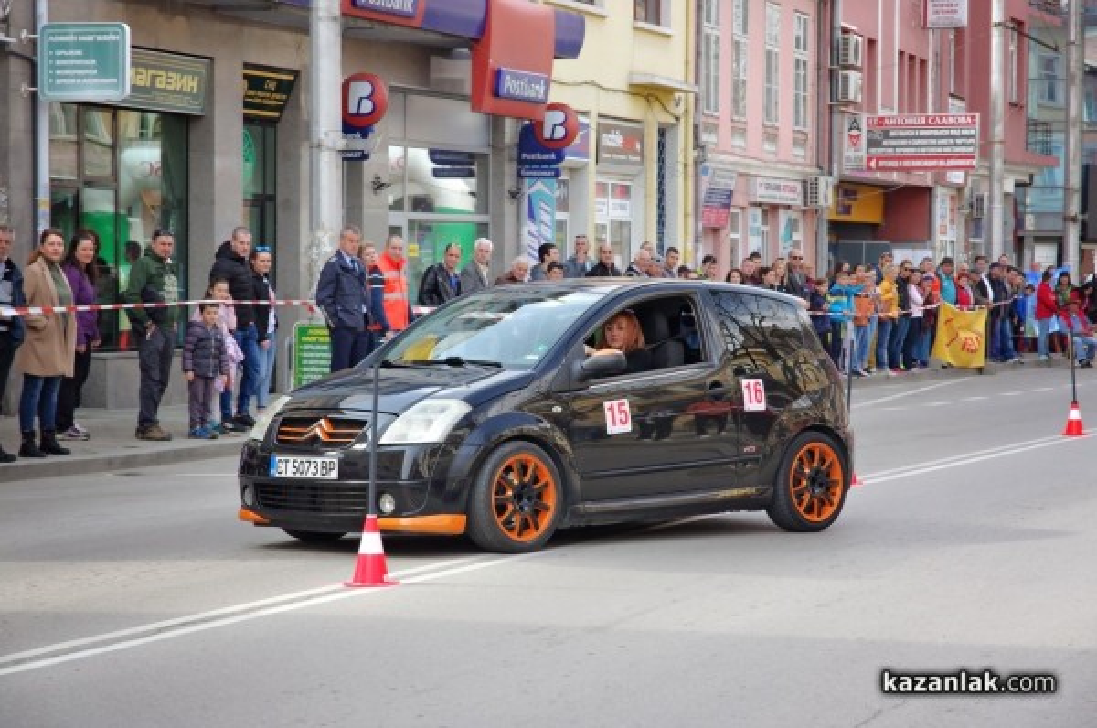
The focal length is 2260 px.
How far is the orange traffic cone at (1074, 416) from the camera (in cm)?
2250.0
